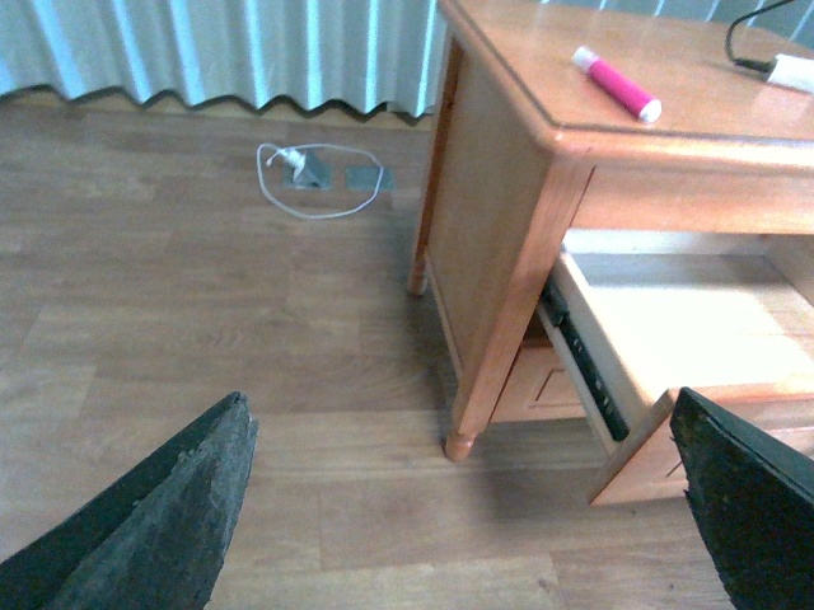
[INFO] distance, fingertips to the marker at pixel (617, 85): 40.5 cm
